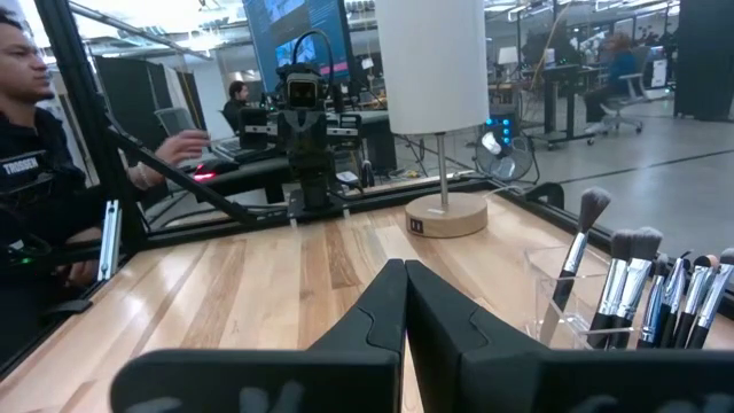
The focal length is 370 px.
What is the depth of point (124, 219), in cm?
69.4
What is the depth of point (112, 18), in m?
3.976
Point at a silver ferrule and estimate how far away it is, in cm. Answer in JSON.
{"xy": [575, 256], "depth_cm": 33.6}
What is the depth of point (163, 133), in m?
3.463
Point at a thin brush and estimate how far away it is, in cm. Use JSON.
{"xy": [648, 236], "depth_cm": 27.3}
